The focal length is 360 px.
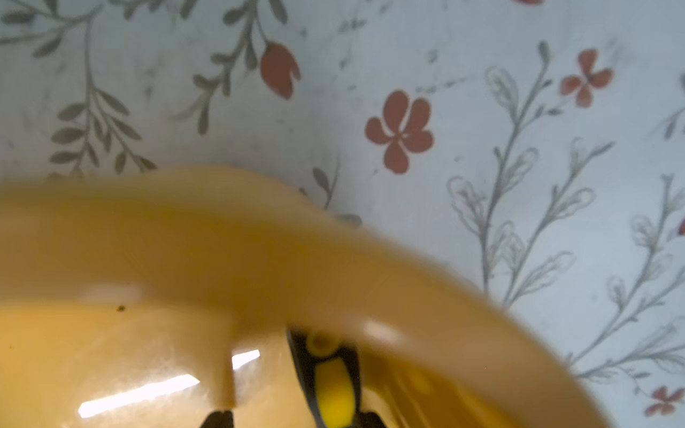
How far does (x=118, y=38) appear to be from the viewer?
7.0 cm

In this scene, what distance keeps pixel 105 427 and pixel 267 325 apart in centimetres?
5.6

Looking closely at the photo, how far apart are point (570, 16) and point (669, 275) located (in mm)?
82

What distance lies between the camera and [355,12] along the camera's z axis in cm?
8.0

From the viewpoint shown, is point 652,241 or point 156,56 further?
point 652,241

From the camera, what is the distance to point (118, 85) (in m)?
0.072

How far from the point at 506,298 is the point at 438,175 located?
44 millimetres

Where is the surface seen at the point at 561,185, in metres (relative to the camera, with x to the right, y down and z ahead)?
(0.057, -0.007, 0.104)

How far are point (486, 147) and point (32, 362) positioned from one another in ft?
0.416

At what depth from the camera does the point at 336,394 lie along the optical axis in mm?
86

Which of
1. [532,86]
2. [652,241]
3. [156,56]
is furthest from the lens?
[652,241]

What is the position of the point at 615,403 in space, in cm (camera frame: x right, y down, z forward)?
(9.4, 6.2, 13.7)

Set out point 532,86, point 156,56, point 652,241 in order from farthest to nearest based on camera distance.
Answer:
1. point 652,241
2. point 532,86
3. point 156,56

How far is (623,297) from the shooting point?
12.2 cm

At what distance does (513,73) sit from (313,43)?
0.048 m

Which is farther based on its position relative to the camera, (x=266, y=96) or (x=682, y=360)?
(x=682, y=360)

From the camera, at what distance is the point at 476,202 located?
0.100 metres

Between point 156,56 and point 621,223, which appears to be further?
point 621,223

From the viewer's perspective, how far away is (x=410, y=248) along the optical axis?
10.0 cm

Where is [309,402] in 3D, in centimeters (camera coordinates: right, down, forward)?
(-0.9, 4.4, 8.8)

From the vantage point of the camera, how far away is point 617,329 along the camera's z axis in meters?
0.126

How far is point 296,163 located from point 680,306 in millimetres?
131

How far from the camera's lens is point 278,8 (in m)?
0.076
